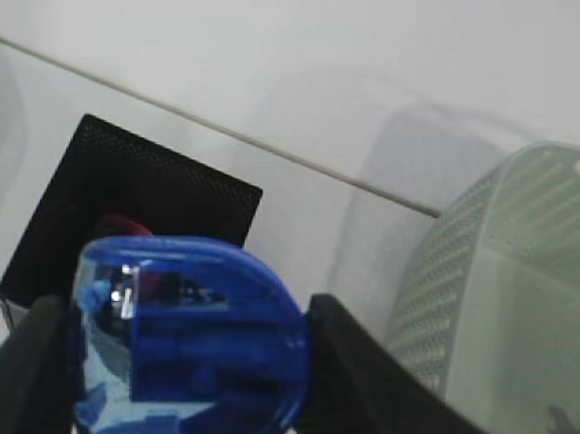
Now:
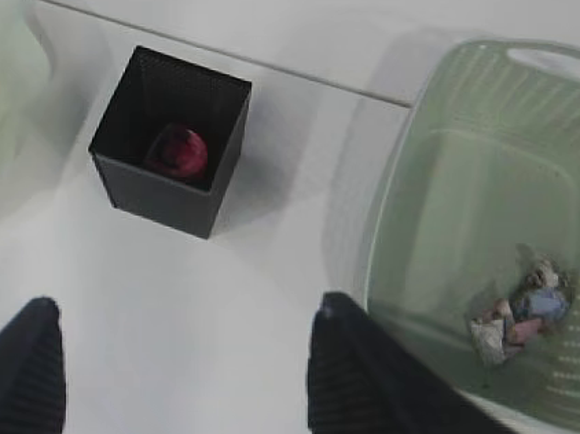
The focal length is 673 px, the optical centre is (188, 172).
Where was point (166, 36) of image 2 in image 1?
[102, 83]
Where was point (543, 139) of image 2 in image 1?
[577, 265]
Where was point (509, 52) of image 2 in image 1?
[578, 164]
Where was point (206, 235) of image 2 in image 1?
hidden
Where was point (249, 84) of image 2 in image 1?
[259, 192]
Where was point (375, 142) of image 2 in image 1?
[375, 253]
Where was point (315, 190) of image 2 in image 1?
hidden
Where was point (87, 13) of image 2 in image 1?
out of view
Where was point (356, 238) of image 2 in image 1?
hidden
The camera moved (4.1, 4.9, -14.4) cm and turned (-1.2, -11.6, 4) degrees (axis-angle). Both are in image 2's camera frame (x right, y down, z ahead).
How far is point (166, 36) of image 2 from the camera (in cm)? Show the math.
In image 1: (102, 83)
Lens distortion: small
Corrected for the turn = (102, 83) rotated by (1.2, 11.6, -4) degrees = (232, 71)
Disparity in x = 232 - 166 = 66 px
Pixels from centre = 232 - 188 = 44 px
Depth = (focal length * move right - pixels from centre * move ahead) / disparity = (673 * 4.1 - 44 * (-14.4)) / 66 = (2759.3 - (-633.6)) / 66 = 3392.9 / 66 = 51.4 cm
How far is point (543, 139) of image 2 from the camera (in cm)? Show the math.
In image 1: (577, 265)
Lens distortion: small
Corrected for the turn = (577, 265) rotated by (1.2, 11.6, -4) degrees = (791, 227)
Disparity in x = 791 - 543 = 248 px
Pixels from centre = 791 - 188 = 603 px
Depth = (focal length * move right - pixels from centre * move ahead) / disparity = (673 * 4.1 - 603 * (-14.4)) / 248 = (2759.3 - (-8683.2)) / 248 = 11442.5 / 248 = 46.1 cm
